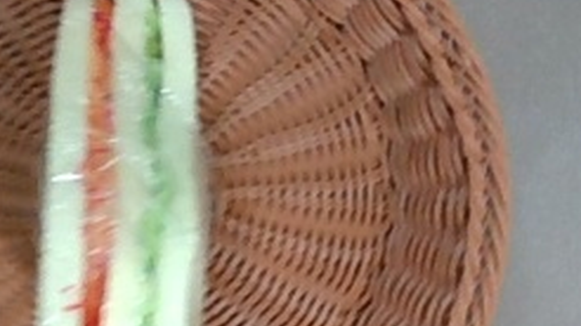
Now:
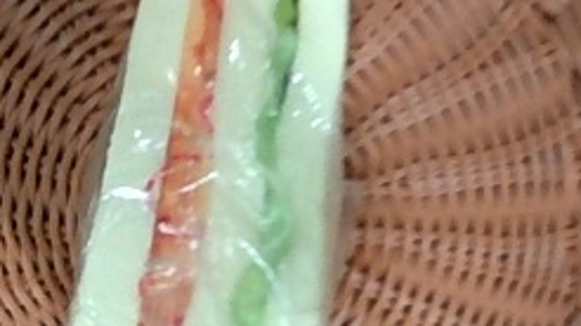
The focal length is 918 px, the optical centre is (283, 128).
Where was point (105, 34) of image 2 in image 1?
[33, 78]
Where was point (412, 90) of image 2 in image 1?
[252, 88]
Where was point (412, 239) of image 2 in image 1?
[266, 191]
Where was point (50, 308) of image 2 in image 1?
[21, 277]
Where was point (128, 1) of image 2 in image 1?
[47, 53]
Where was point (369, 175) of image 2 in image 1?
[230, 151]
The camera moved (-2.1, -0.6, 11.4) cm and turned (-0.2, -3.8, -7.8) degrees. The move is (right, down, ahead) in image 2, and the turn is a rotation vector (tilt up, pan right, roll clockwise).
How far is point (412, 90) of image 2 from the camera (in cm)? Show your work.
Same point in image 1: (252, 88)
Lens distortion: small
With the camera's turn undone = (252, 88) rotated by (0.2, 3.8, 7.8) degrees = (319, 85)
Parallax in x = 319 - 412 = -93 px
Pixels from centre = 319 - 283 = 36 px
Depth = (focal length × move right - pixels from centre × move ahead) / parallax = (918 × (-2.1) - 36 × 11.4) / (-93) = (-1927.8 - 410.4) / (-93) = -2338.2 / (-93) = 25.1 cm
